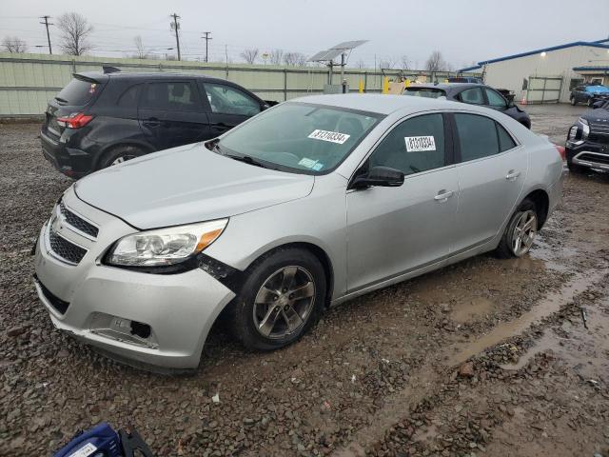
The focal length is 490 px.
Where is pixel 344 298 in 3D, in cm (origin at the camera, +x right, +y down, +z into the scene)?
(28, 48, 335)

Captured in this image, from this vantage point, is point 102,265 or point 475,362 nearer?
point 102,265

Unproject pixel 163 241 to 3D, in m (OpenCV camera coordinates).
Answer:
(-0.76, 0.07, 2.60)

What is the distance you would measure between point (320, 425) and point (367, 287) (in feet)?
3.83

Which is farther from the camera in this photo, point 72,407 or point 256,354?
point 256,354

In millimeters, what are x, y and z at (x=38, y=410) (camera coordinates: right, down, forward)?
(-1379, 945, 2520)

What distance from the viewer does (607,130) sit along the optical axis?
8375mm

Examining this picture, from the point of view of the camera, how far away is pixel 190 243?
8.55 feet

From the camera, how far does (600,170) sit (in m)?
9.05

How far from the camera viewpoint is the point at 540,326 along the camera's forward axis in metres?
3.62

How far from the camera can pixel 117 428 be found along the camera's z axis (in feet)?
7.98

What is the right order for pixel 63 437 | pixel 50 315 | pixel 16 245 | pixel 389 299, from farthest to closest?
1. pixel 16 245
2. pixel 389 299
3. pixel 50 315
4. pixel 63 437

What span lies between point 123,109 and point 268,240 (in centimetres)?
427

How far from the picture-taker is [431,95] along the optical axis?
36.9 ft

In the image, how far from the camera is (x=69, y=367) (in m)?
2.85

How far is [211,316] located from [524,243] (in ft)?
11.6

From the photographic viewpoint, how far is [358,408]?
263 cm

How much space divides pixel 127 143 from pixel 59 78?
12171mm

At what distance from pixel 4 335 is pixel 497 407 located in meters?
3.06

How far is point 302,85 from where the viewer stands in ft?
69.8

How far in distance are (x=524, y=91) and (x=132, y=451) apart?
39423 millimetres

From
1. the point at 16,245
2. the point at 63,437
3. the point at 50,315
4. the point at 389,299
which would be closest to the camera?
the point at 63,437
